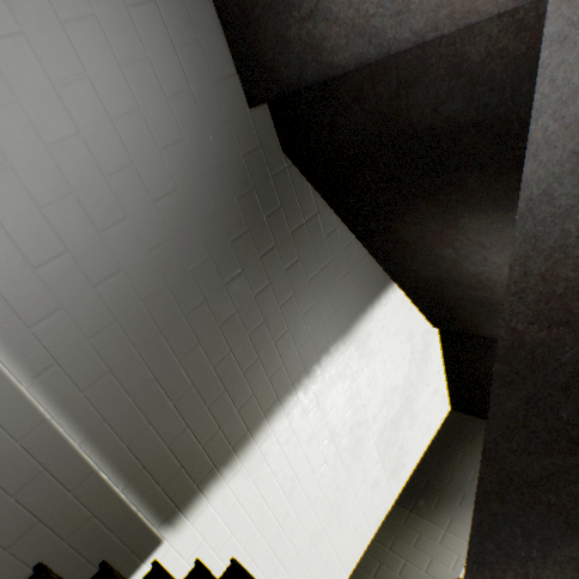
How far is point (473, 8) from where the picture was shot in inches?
59.8

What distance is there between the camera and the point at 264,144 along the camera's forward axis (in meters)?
2.50

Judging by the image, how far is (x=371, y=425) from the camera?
386cm

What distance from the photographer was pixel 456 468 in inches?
181

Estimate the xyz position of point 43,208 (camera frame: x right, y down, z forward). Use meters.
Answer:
(-1.06, -0.34, 1.61)

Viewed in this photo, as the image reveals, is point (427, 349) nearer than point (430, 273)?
No

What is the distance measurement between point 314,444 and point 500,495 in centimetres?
199

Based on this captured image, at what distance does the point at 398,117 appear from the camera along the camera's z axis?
204 centimetres

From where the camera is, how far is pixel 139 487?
6.65 ft

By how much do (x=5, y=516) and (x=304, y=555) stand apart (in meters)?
2.61

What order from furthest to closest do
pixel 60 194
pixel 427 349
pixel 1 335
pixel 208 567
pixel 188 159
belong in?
1. pixel 427 349
2. pixel 208 567
3. pixel 188 159
4. pixel 60 194
5. pixel 1 335

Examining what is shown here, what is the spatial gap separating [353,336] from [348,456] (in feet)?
3.92

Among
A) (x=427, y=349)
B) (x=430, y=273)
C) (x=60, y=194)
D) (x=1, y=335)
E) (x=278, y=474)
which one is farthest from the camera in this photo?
(x=427, y=349)

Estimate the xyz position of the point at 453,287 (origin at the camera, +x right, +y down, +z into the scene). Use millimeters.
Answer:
(1418, 3, 3480)

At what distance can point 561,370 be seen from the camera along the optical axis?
1255 mm

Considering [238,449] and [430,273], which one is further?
[430,273]

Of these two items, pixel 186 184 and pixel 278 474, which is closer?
pixel 186 184

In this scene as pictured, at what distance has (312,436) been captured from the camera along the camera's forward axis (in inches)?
125

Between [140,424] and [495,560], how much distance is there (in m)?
1.73

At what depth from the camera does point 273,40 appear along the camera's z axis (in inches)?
80.8

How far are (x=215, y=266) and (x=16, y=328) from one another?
1086mm

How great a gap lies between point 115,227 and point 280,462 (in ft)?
6.94

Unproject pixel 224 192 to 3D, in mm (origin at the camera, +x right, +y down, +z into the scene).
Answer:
(-394, -565, 2299)
